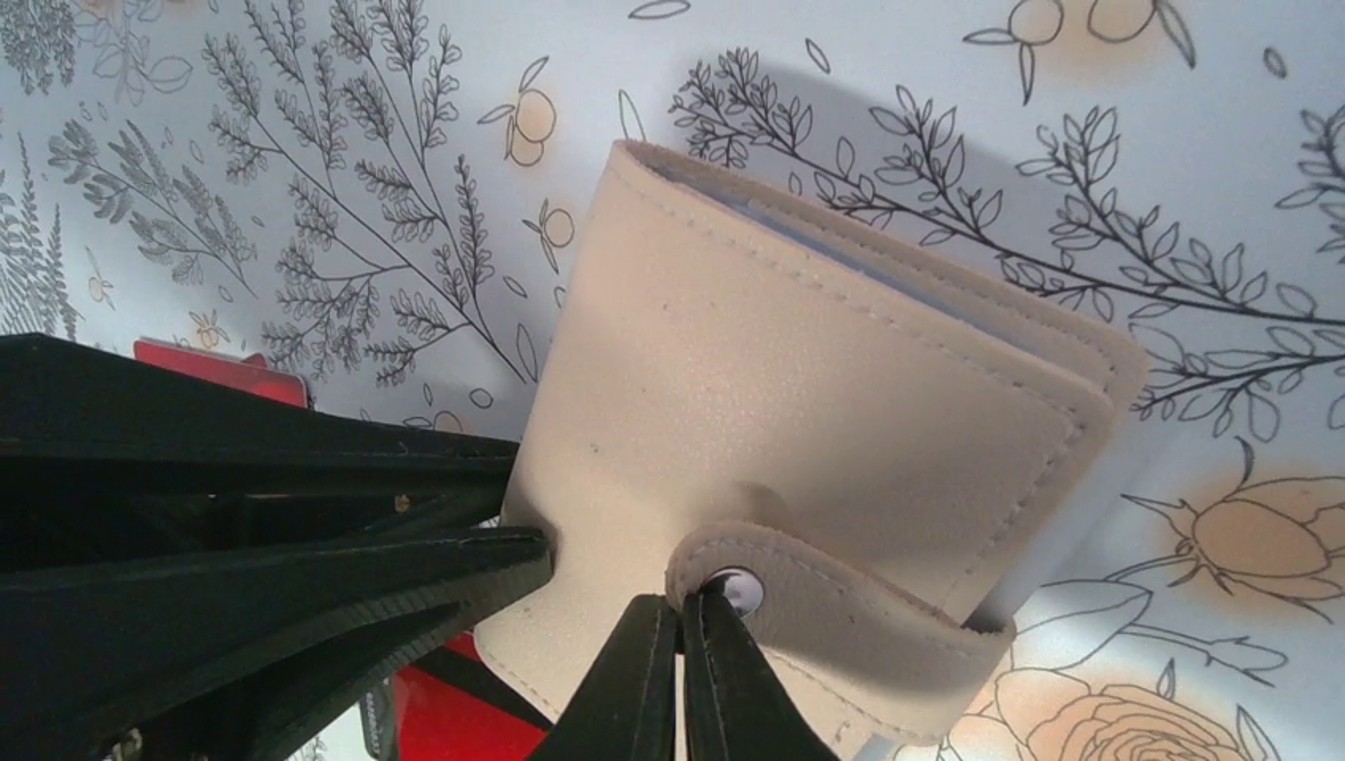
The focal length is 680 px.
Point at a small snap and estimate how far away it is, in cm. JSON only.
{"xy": [735, 582], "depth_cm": 9.2}
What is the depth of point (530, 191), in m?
0.127
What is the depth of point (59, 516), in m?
0.101
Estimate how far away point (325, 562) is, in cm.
9.8
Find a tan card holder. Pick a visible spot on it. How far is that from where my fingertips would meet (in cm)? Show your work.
Where the fingertips would meet: at (689, 628), depth ≈ 9.5 cm
Tan card holder: at (823, 420), depth ≈ 8.5 cm
Ahead = object depth − fingertip depth = 8.5 − 9.5 = -1.0 cm
Right of the fingertips ≈ 1.7 cm
Down from the fingertips ≈ -3.0 cm
Straight-line distance = √(ahead² + right² + down²) = √((-1.0)² + 1.7² + (-3.0)²) = 3.6 cm
